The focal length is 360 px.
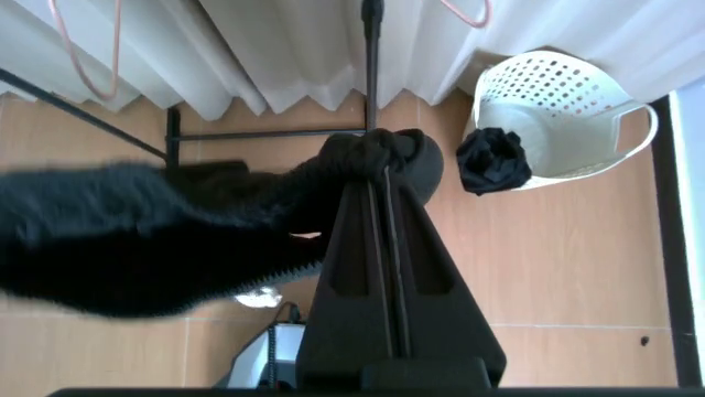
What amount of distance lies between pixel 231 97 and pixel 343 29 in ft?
1.91

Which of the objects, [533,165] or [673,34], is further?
[533,165]

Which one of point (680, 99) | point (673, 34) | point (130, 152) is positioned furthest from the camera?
point (130, 152)

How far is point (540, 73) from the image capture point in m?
1.12

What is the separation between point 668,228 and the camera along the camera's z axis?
1218mm

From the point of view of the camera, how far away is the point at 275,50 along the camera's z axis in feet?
3.33

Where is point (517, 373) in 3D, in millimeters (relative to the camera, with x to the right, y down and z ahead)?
(567, 591, 1204)

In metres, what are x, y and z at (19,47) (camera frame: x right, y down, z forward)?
(-0.912, -0.416, 0.987)

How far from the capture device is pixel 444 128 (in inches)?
52.95

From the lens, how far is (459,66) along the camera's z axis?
106.2 cm

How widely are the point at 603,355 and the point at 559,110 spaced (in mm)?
839

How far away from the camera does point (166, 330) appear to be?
1.29 m

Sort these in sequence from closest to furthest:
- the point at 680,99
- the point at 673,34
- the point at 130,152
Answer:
the point at 673,34 → the point at 680,99 → the point at 130,152

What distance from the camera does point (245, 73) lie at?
43.09 inches

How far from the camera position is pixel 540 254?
125.6 centimetres

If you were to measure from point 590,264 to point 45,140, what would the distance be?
2.12 metres

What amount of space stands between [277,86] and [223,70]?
201mm

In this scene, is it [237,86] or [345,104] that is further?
[345,104]

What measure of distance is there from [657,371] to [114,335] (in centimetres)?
188.4

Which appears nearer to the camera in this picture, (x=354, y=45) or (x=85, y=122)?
(x=354, y=45)

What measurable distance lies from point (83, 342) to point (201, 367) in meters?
0.45

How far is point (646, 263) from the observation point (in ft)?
4.05

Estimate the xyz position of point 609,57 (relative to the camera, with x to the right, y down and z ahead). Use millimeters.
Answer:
(739, -398, 1008)
